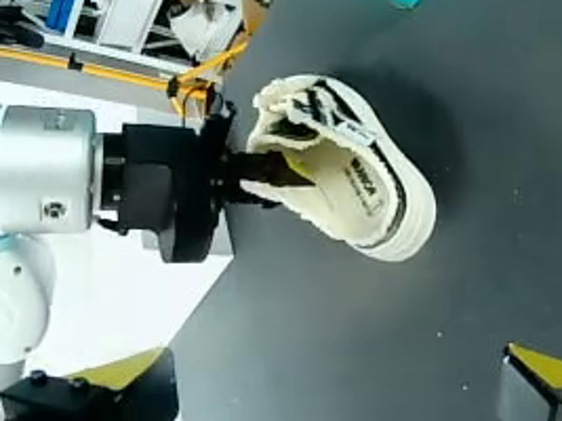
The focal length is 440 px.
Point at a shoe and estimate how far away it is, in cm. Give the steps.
Position in the image: (367, 194)
Opposite edges: (312, 222), (373, 111)
Size in pixels = sqrt((373 - 312)**2 + (222 - 111)**2) = 127 px
Physical size ~ 10.7 cm
Depth = focal length * physical size / size in pixels = 440 * 10.7 / 127 = 37.1 cm
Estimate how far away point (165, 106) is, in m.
2.327
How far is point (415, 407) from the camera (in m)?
0.351
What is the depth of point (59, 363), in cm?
131.6
